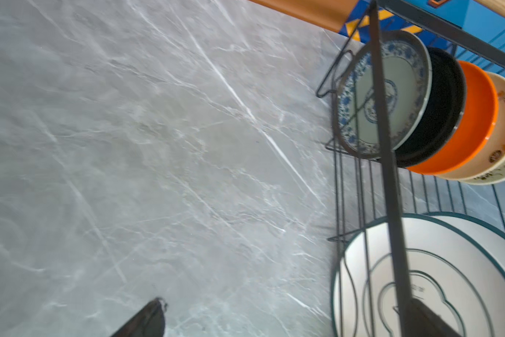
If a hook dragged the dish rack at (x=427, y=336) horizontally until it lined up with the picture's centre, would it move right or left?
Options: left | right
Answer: left
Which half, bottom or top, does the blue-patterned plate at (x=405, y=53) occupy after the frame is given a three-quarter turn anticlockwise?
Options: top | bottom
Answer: bottom
